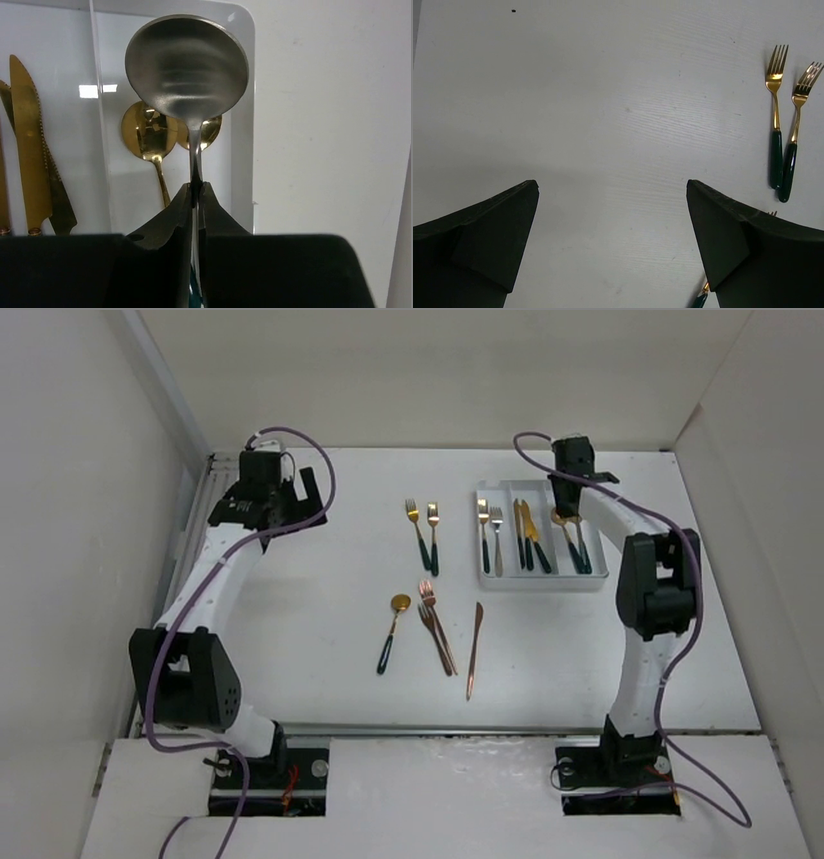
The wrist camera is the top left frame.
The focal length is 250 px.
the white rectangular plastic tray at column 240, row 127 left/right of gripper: Right.
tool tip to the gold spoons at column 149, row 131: 62 millimeters.
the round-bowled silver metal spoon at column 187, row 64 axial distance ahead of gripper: 28 millimeters.
